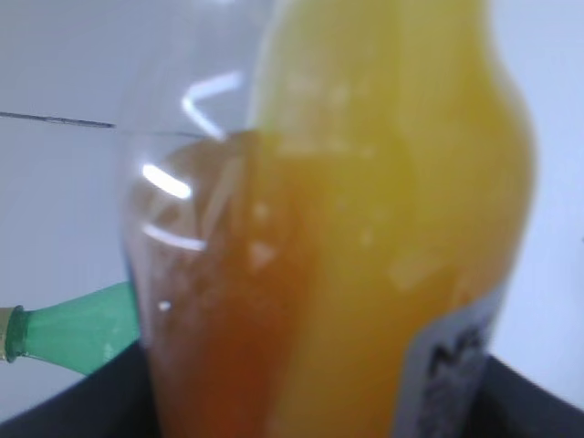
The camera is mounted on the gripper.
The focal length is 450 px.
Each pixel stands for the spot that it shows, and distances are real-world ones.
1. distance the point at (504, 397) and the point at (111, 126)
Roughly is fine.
33 cm.
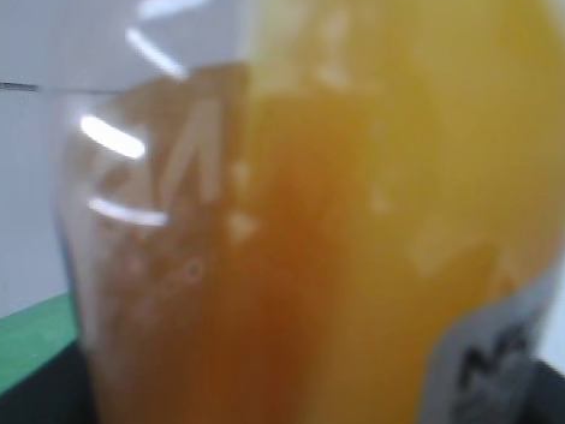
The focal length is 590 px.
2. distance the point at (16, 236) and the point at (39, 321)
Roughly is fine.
10 cm.
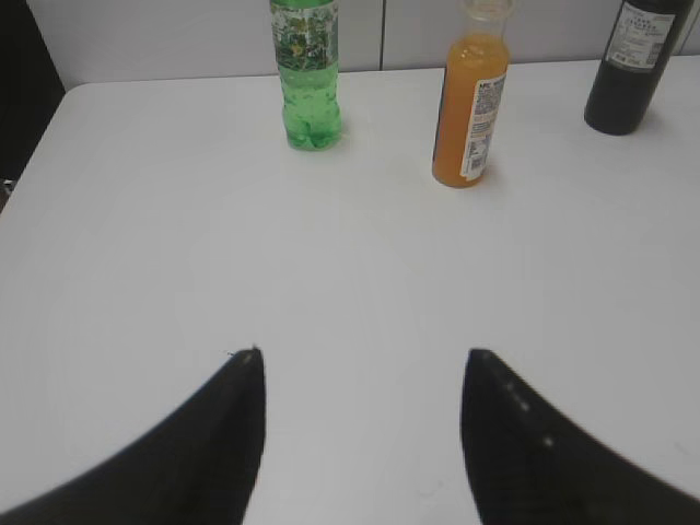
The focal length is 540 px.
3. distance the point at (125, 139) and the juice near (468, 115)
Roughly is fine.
35 cm.
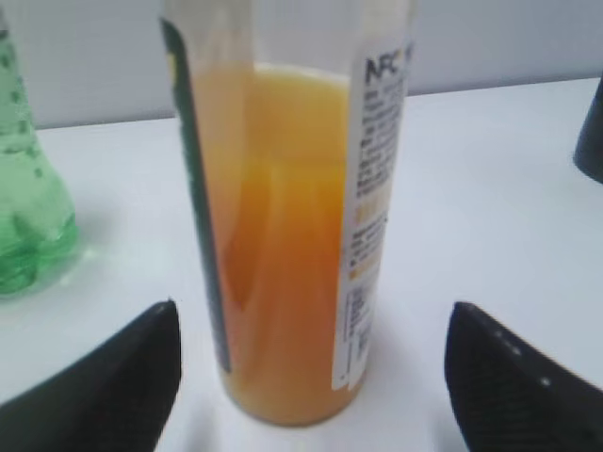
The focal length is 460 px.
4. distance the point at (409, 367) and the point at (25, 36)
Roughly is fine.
27 cm.
